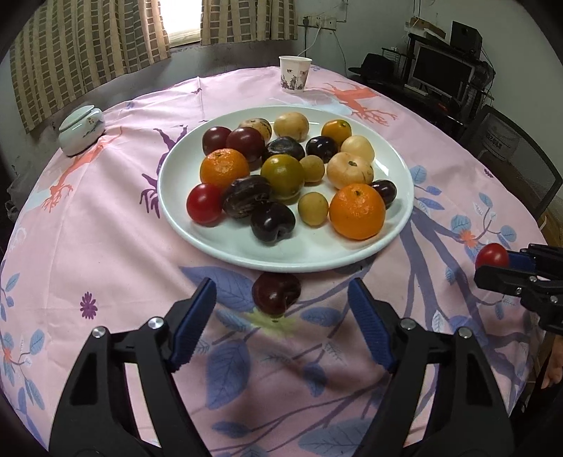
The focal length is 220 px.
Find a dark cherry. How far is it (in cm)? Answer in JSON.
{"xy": [276, 294], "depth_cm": 12.9}
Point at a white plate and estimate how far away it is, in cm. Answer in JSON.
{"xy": [312, 249], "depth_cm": 16.5}
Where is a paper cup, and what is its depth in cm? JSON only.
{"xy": [295, 73], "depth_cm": 38.0}
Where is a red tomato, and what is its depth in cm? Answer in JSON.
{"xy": [204, 203], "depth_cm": 16.1}
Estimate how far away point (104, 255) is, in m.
0.160
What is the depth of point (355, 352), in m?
0.120
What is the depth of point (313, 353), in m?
0.119
